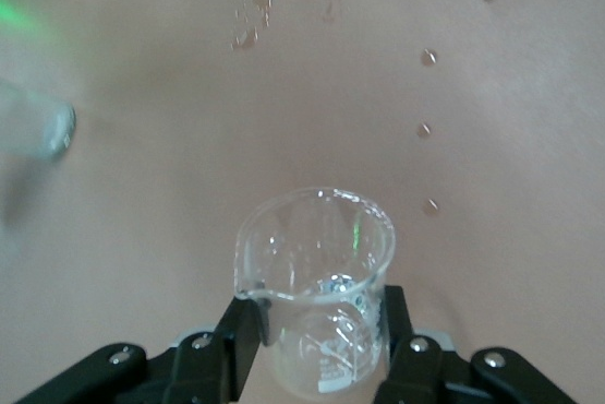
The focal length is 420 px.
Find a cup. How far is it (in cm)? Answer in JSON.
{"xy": [37, 122], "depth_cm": 45.3}
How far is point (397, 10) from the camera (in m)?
0.309
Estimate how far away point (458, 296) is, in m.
0.238
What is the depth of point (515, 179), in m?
0.240
